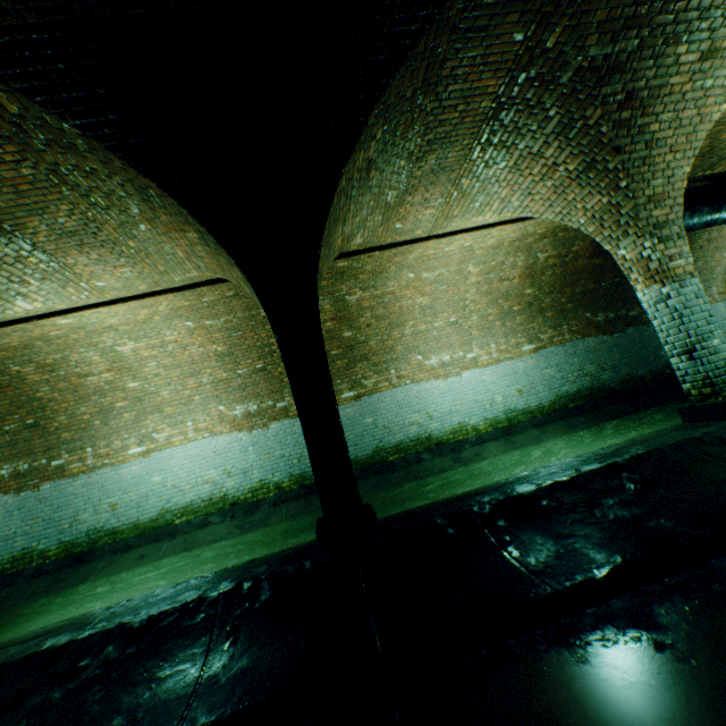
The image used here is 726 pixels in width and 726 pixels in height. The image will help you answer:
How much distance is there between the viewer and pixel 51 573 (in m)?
7.46

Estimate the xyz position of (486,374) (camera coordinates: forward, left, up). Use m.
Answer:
(9.51, -3.22, -0.31)

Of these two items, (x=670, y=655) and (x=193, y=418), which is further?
(x=193, y=418)

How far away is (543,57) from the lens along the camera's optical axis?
152 inches

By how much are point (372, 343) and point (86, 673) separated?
7.35m

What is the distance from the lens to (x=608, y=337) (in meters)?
10.1

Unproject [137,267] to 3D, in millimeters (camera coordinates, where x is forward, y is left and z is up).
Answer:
(5605, 3477, 1480)

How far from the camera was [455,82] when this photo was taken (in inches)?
156

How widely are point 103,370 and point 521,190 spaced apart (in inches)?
349

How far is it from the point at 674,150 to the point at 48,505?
12749mm

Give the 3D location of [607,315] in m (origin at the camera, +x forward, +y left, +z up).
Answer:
(10.20, -6.87, 1.32)

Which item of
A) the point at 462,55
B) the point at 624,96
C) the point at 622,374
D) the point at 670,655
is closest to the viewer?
the point at 670,655

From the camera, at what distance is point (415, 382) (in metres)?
9.27

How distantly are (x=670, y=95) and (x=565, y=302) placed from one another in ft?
20.2

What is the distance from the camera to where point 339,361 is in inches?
356

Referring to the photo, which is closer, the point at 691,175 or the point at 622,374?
the point at 691,175

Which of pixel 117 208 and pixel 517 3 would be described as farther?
pixel 117 208

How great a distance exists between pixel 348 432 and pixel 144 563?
4.88m

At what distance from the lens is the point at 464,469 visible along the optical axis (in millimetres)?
7980

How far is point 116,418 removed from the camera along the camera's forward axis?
8.27 m

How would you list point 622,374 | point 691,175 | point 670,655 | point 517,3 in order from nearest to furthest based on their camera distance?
point 670,655
point 517,3
point 691,175
point 622,374

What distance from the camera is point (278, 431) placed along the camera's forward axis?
8688mm

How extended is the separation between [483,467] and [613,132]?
600cm
